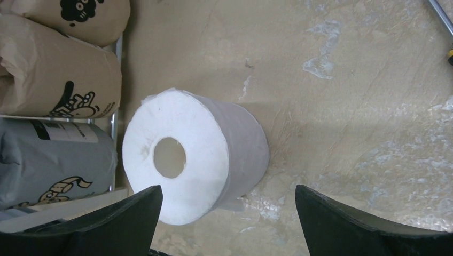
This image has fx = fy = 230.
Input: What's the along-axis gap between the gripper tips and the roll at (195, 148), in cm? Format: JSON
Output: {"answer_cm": 4.3}
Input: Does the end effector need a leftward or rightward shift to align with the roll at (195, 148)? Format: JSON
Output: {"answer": "left"}
